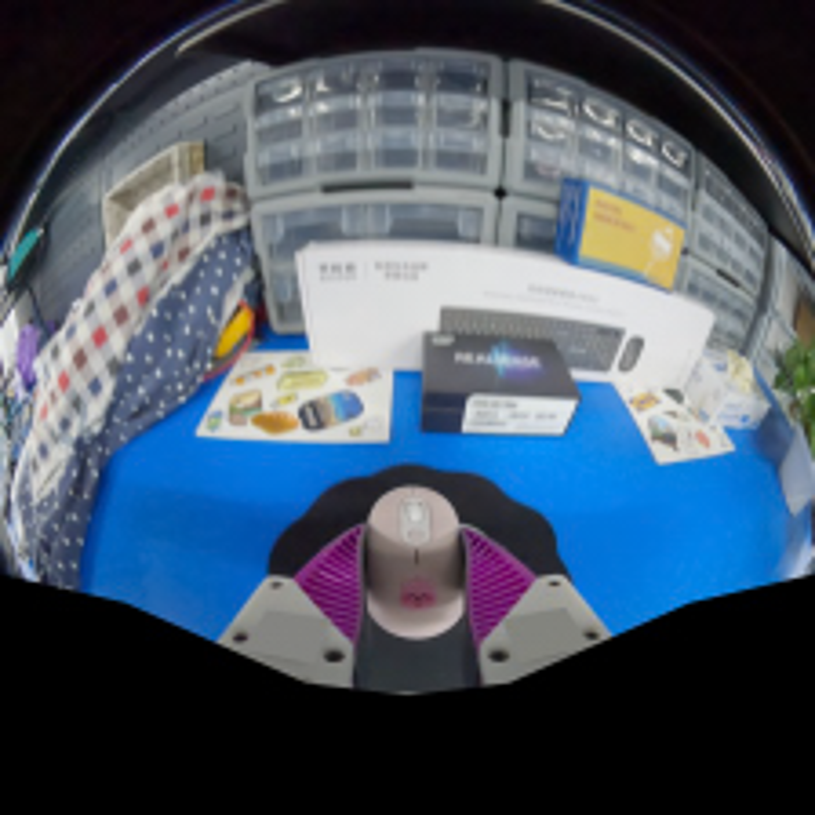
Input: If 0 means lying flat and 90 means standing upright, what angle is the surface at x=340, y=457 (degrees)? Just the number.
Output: 0
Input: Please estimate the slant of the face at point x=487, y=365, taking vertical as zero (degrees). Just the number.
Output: 85
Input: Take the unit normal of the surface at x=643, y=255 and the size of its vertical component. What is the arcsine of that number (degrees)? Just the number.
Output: 1
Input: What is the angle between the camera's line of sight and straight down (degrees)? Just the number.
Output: 47
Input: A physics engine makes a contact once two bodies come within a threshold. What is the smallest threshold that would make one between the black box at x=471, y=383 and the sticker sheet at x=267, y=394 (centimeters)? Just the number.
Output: 3.3
